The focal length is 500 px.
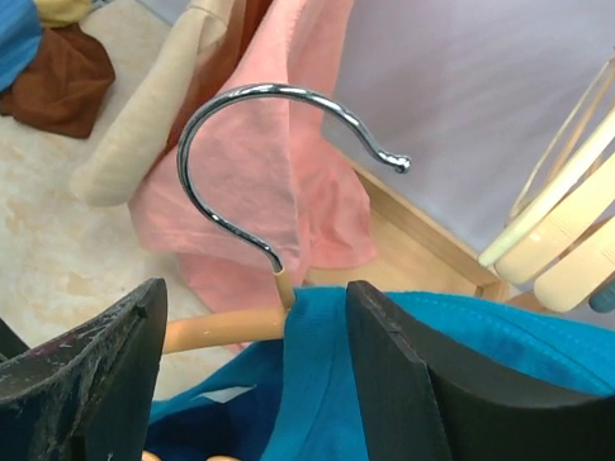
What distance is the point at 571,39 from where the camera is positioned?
64.6 cm

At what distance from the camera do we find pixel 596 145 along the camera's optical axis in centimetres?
31.3

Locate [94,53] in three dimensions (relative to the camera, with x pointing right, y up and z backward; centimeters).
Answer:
(-32.9, 27.3, -73.2)

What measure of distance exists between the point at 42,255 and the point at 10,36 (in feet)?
0.986

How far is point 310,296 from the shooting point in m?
0.156

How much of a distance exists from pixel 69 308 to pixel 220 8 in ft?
1.355

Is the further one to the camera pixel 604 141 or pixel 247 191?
pixel 247 191

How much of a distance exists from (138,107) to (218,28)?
8.6 cm

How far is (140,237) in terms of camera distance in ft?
1.529

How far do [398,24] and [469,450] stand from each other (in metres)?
0.743

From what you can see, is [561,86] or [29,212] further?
[561,86]

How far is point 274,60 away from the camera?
12.28 inches

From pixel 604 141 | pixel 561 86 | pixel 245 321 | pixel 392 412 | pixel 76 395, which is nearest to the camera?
pixel 76 395

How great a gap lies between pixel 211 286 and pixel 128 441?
1.769 ft

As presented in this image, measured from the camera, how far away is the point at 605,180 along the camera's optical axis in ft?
1.024

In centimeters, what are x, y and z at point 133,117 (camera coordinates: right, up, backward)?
(-13.0, 8.5, -36.0)

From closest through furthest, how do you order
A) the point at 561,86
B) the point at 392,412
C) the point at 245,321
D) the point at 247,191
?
the point at 392,412, the point at 245,321, the point at 247,191, the point at 561,86

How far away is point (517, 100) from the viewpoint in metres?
0.724

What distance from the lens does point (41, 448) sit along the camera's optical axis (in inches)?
2.40

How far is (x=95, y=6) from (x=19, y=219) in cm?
43.9

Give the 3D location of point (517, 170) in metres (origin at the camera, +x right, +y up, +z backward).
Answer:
(0.326, 0.094, -0.794)

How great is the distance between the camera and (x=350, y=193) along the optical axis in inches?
29.09
